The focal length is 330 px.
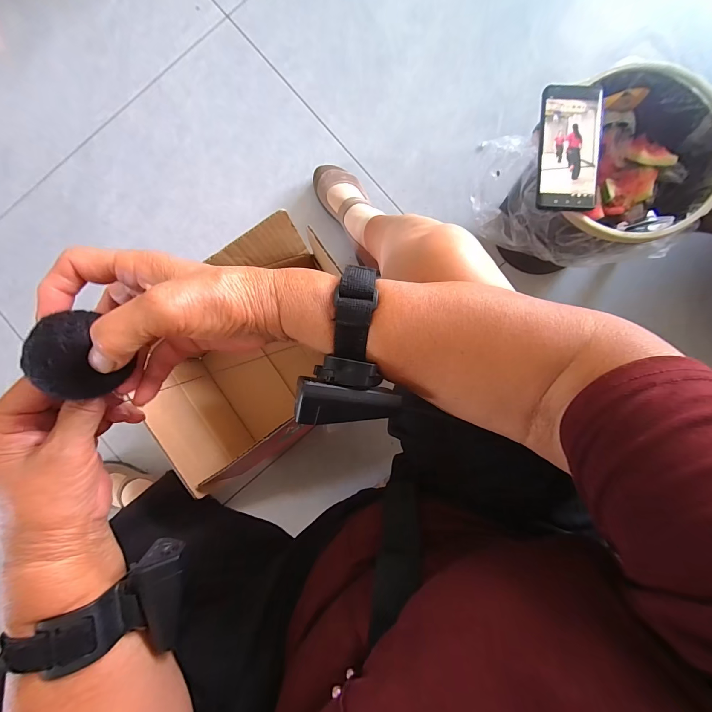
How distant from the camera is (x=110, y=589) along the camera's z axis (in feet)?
0.759

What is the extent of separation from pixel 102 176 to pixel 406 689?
0.971m

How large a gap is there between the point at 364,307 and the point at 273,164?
665 mm

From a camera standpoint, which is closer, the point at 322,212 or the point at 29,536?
the point at 29,536

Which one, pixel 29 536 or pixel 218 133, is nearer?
pixel 29 536

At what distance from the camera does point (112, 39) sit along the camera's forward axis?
0.751 m

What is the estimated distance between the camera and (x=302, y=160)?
71.5cm

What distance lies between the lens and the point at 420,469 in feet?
1.105

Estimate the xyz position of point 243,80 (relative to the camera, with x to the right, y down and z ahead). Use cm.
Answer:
(-24.4, -59.8, 72.0)

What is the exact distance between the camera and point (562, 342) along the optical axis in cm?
19.3

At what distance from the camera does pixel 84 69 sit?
747mm

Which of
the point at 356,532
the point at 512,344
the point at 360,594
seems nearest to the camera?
the point at 512,344

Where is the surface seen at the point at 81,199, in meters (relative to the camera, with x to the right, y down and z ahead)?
(-0.596, -0.340, 0.719)

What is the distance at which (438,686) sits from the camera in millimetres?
154

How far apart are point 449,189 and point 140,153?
66.9 cm

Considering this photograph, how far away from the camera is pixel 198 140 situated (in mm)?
724

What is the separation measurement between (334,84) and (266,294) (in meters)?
0.750

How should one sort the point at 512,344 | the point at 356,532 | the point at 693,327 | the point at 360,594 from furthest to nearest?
the point at 693,327 → the point at 356,532 → the point at 360,594 → the point at 512,344

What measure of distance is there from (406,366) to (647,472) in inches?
5.02

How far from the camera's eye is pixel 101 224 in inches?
28.19

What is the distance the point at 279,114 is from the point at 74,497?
79.3 centimetres

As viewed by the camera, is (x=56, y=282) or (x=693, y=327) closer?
(x=56, y=282)

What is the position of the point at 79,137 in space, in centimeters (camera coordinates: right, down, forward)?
(-61.5, -48.5, 73.7)
